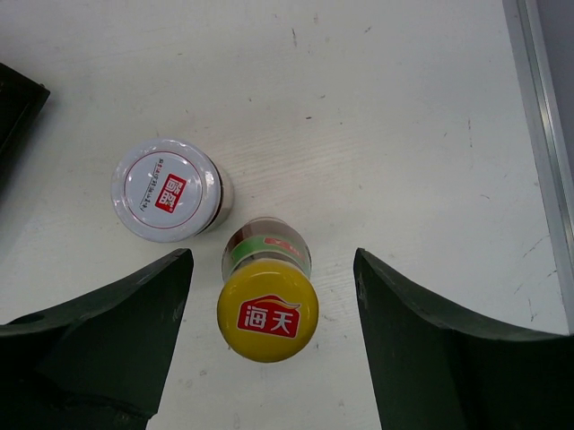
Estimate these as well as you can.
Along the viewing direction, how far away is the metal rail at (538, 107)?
0.318 m.

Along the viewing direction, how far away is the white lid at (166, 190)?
0.199 m.

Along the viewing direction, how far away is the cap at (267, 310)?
0.109 m.

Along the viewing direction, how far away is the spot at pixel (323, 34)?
0.297 m.

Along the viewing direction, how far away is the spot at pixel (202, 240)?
0.295 m.

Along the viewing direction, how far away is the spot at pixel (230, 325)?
0.109 m.

